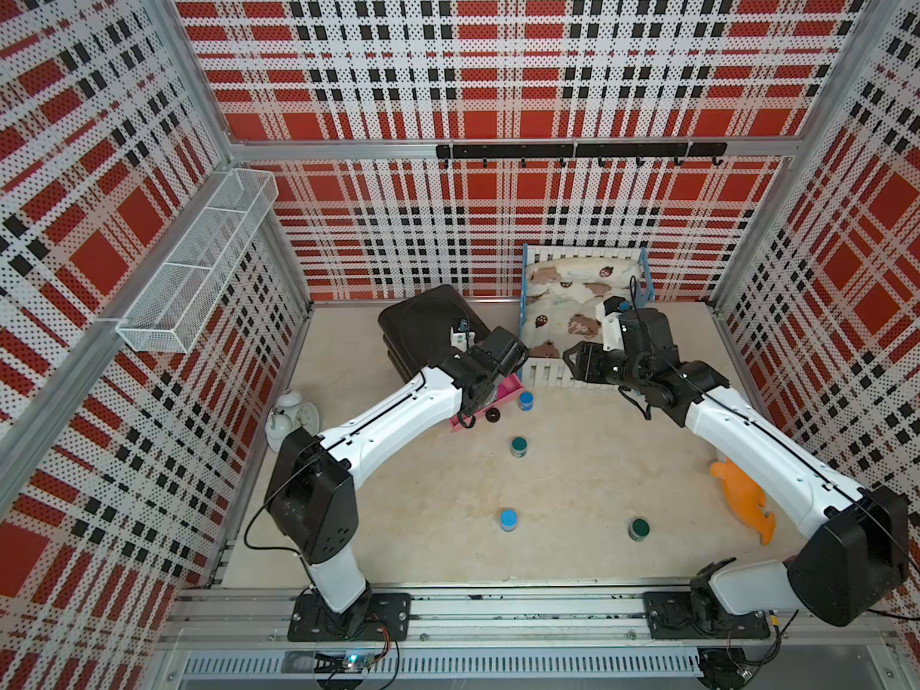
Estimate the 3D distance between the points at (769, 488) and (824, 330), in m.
0.571
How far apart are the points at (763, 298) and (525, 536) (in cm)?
81.4
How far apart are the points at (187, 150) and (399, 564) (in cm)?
86.6
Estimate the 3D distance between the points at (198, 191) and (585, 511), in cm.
97.7
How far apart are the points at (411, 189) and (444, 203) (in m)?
0.083
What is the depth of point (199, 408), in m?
0.844
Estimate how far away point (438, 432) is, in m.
0.980
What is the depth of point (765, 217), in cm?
102.6
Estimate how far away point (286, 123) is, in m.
0.886
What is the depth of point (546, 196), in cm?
103.8
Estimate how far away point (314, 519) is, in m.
0.448
